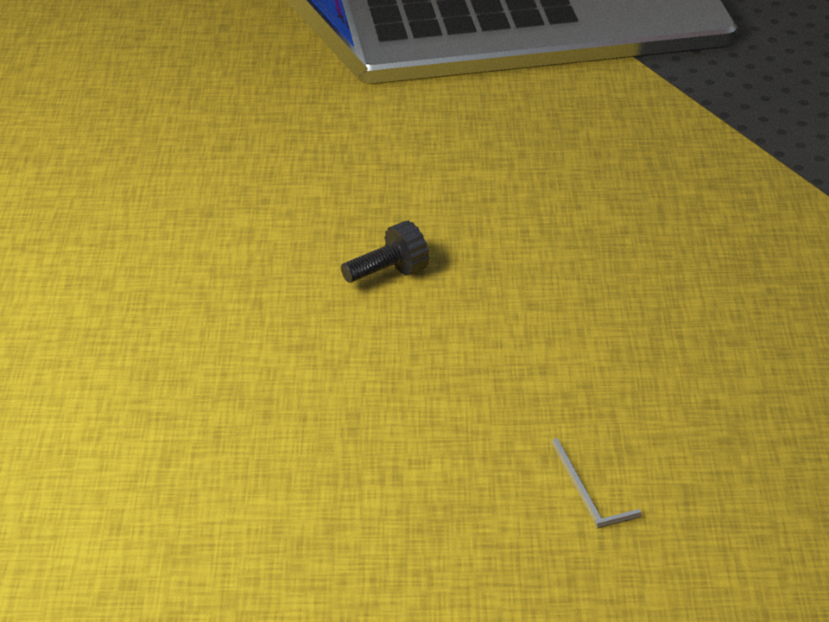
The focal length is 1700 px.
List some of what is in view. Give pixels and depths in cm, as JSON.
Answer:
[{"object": "bolt", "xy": [395, 252], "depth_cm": 77.8}]

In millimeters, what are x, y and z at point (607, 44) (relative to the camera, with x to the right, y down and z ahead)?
(104, -144, 919)

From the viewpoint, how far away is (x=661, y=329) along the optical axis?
0.757 metres

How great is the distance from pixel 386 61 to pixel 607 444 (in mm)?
293

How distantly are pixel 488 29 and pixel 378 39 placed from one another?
6.0cm

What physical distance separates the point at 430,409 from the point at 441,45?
0.891 feet

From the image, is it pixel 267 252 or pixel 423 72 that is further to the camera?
pixel 423 72

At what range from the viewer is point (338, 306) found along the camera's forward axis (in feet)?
2.535

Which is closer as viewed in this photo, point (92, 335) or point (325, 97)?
point (92, 335)

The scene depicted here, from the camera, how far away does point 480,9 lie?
945mm

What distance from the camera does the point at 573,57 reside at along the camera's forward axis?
92.0 centimetres

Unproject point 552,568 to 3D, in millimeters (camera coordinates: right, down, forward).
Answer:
(53, 99, 652)

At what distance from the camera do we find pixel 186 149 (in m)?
0.869

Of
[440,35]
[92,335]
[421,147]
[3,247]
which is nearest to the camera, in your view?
[92,335]

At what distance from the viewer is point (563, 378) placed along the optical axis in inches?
28.87

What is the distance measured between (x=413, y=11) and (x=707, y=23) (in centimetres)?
16.2

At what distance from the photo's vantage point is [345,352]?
2.456ft

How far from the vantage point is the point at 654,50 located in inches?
36.46
